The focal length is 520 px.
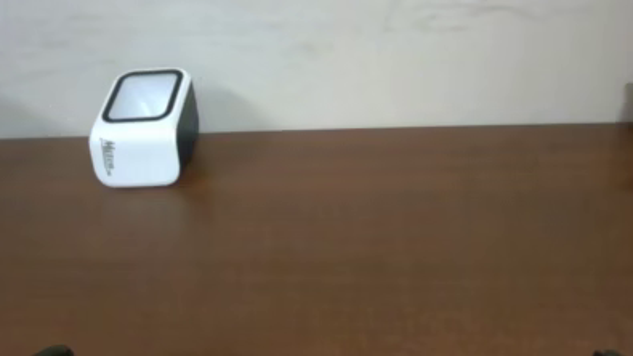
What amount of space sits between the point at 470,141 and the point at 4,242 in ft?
1.542

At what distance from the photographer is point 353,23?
569 mm

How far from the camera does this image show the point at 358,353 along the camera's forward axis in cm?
32.0

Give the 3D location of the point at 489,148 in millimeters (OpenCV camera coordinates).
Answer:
(186, -32, 553)

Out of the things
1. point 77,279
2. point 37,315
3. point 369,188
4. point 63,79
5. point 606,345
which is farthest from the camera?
point 63,79

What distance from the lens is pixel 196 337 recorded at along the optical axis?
344mm

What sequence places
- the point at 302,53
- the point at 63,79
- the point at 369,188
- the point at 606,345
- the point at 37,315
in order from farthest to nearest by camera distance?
the point at 63,79
the point at 302,53
the point at 369,188
the point at 37,315
the point at 606,345

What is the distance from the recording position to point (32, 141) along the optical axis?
67.7 centimetres

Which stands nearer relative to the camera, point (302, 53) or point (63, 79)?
point (302, 53)

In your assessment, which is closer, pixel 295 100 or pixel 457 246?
pixel 457 246

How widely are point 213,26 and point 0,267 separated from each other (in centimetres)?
32.6

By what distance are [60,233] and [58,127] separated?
0.258m

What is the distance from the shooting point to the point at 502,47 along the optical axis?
0.559 meters

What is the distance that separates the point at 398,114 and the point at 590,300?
32.6 cm

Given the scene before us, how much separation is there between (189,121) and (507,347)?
0.404 m

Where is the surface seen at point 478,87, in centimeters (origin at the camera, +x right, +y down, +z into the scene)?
(18.3, -10.2, 58.4)

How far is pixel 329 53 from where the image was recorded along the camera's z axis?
0.589 metres

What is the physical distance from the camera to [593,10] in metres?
0.528

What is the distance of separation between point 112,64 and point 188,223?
0.887ft

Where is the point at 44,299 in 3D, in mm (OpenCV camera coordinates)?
(-204, 91, 392)

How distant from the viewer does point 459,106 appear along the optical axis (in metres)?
0.598

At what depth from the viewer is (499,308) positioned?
34.2cm
